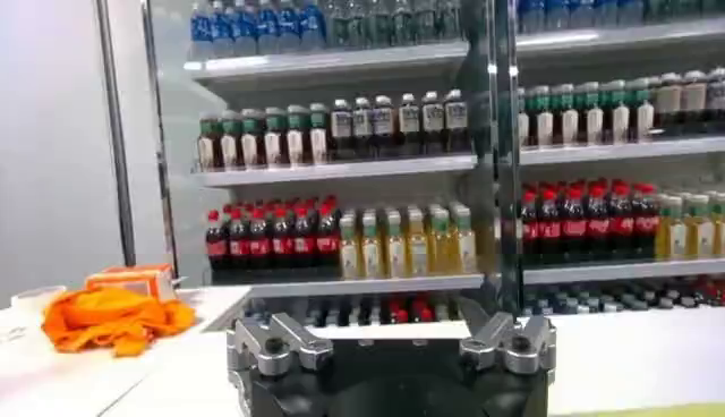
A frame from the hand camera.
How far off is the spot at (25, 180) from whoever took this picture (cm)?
Somewhere near 181.7 cm.
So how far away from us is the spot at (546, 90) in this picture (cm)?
It's about 115.0 cm away.
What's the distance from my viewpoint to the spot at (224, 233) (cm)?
Depth: 118.6 cm.
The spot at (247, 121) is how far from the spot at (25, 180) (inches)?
56.8 in or so.
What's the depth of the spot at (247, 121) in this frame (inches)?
46.5 in from the camera.
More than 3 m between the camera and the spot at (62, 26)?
No
